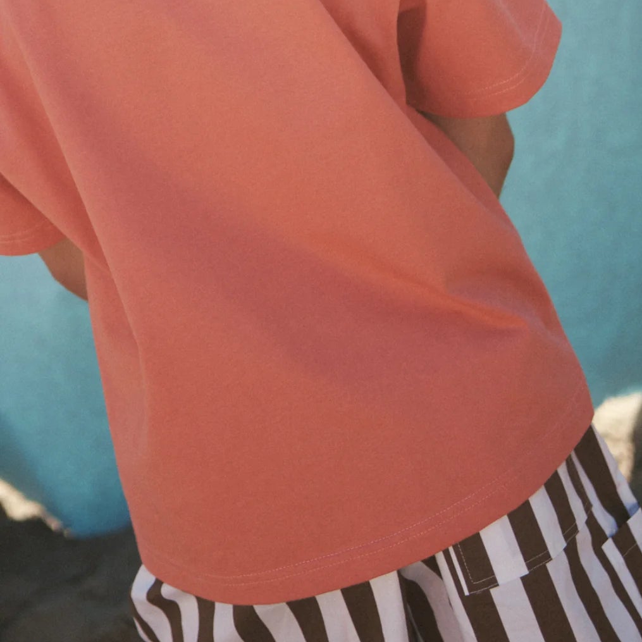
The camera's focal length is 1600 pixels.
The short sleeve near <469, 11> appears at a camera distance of 92.9 cm.
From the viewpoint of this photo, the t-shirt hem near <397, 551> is 93.3 cm away.
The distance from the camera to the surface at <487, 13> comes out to 93.4 cm.
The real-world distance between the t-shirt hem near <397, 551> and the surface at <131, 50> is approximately 32.3 cm.
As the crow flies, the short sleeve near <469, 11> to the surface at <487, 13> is 1.2 cm.
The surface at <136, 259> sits 89.6 cm from the camera.
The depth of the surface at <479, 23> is 93.5 cm.
